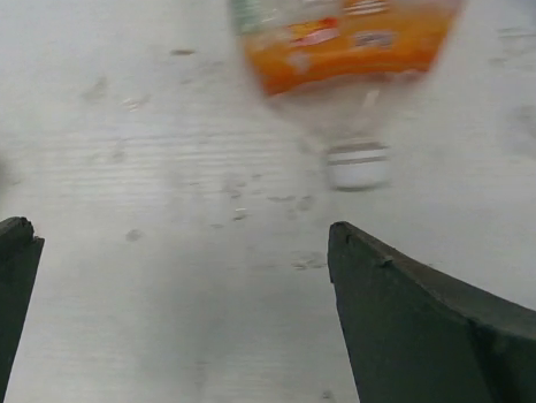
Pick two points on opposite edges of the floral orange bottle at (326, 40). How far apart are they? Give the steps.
Real span ≈ 9.9 cm
Edge pixels: (240, 40), (444, 40)
Span in pixels = 444 - 240 = 204 px
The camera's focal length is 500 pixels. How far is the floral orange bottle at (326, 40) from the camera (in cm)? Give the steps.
Distance from the camera = focal length * real span / span in pixels = 500 * 9.9 / 204 = 24.3 cm
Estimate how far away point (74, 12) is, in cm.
29.7
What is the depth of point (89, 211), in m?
0.288
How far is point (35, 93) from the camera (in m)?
0.294
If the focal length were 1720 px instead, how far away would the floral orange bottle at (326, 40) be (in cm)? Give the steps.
Distance from the camera = focal length * real span / span in pixels = 1720 * 9.9 / 204 = 83.5 cm
